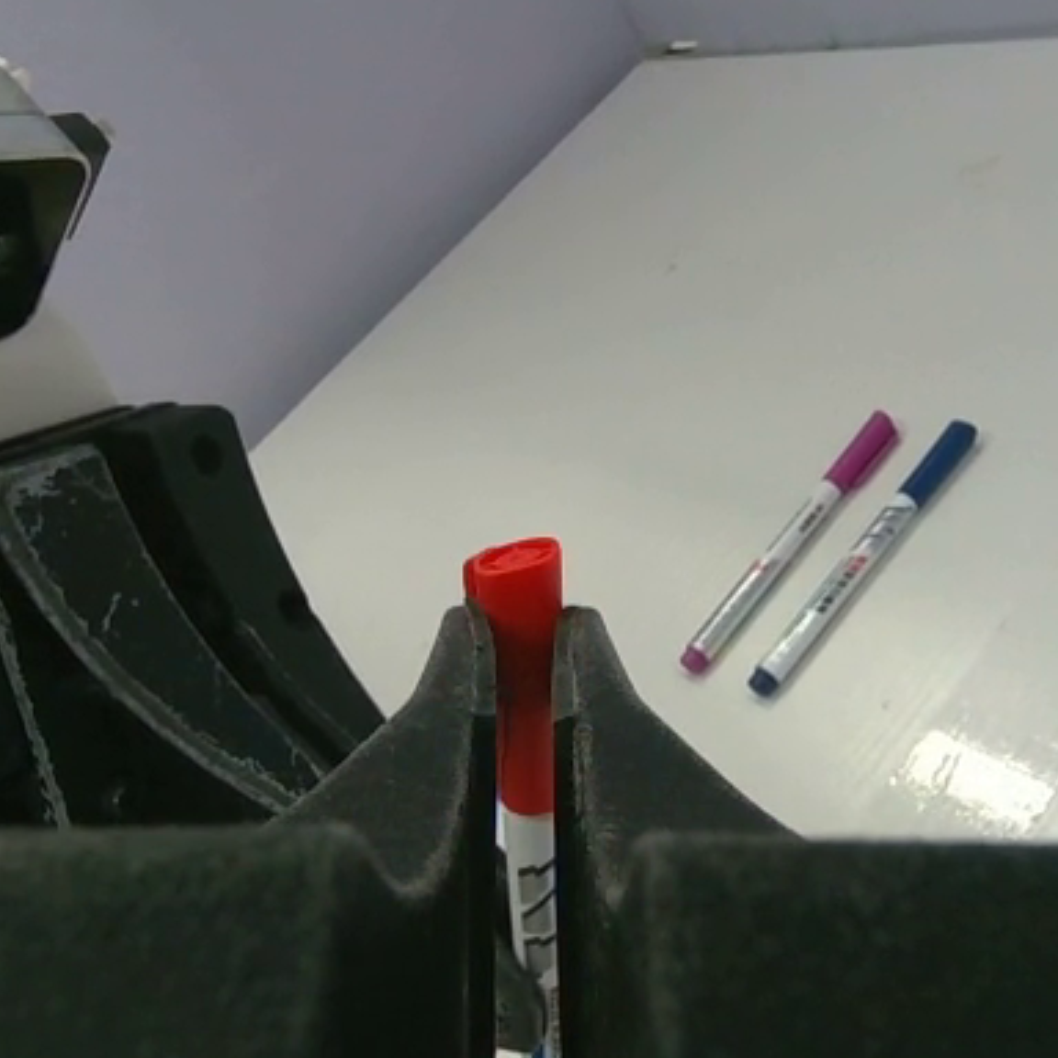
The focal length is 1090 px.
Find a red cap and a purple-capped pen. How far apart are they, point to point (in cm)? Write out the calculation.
Red cap: at (508, 579), depth ≈ 13.2 cm
Purple-capped pen: at (877, 436), depth ≈ 45.7 cm
Offset across the image ≈ 15.3 cm
Depth offset = 45.7 − 13.2 = 32.5 cm
Total distance = √(offset across the image² + depth offset²) = √(15.3² + 32.5²) = 35.9 cm
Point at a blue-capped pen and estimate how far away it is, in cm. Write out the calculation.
Pixel: (954, 442)
Opposite edges: (756, 693), (968, 425)
Size in the image = √((968 − 756)² + (693 − 425)²) = 342 px
Physical size ≈ 14.0 cm
Depth = focal length × physical size ÷ size in the image = 1090 × 14.0 ÷ 342 = 44.6 cm
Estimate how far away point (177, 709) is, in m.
0.167
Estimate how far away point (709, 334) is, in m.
0.579
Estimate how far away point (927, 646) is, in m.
0.391
